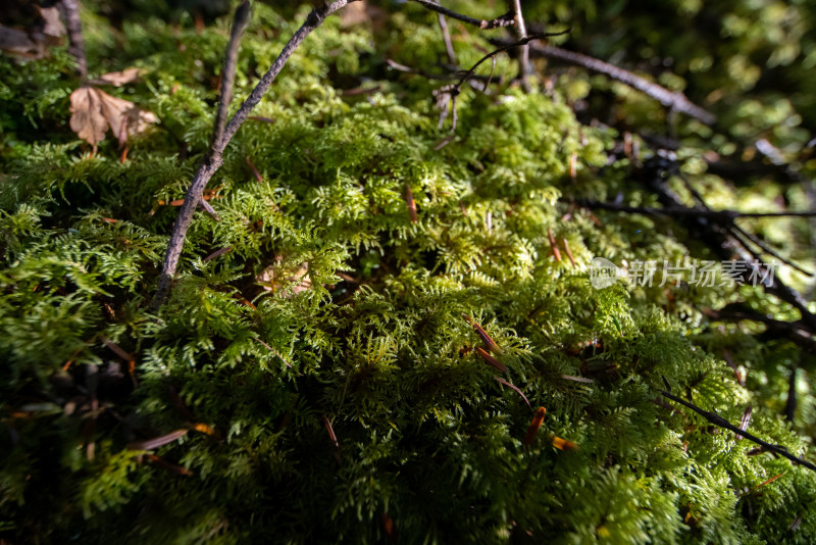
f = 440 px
1. Please report the distance between the lens and the small twig fragment at (157,441). Use centimetres. Round it. Write numbers in words.
twelve centimetres
2. How distant is the dry brown leaf at (105,115) from the small twig fragment at (157,441), in centimetres? Round it. Write numbers in words.
thirteen centimetres
